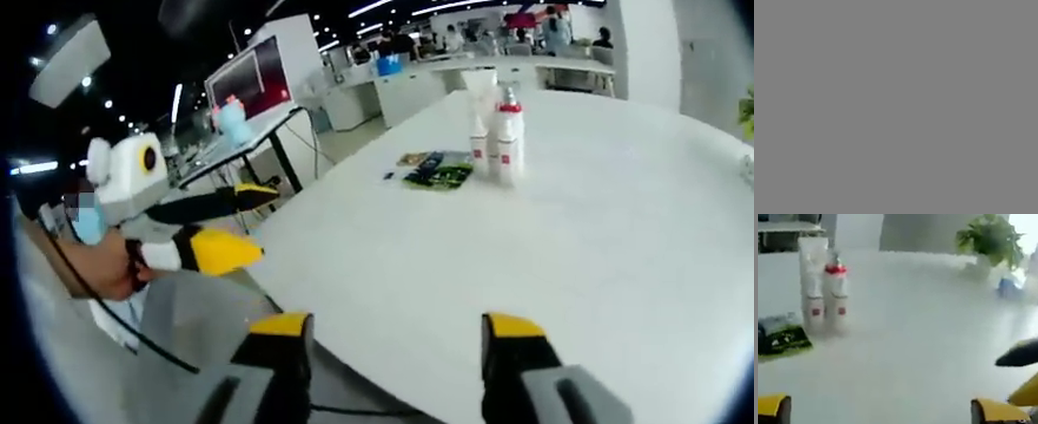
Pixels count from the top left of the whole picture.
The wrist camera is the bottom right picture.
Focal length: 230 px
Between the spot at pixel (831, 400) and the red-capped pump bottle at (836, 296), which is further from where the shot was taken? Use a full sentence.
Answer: For the red-capped pump bottle at (836, 296) versus the spot at pixel (831, 400), the deeper object is the red-capped pump bottle at (836, 296).
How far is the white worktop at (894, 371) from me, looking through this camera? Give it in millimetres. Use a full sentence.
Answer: The white worktop at (894, 371) has a depth from the camera of 376 millimetres.
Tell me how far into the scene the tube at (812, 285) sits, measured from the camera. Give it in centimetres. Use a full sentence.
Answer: The tube at (812, 285) appears at a camera distance of 39.2 centimetres.
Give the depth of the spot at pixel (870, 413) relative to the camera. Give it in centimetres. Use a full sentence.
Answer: In camera coordinates, the spot at pixel (870, 413) has a depth of 28.6 centimetres.
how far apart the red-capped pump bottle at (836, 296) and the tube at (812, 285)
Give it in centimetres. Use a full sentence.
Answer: The red-capped pump bottle at (836, 296) and the tube at (812, 285) are 4.9 centimetres apart.
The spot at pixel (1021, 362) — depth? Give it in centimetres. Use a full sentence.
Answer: From the viewpoint of this photo, the spot at pixel (1021, 362) is 21.7 centimetres away.
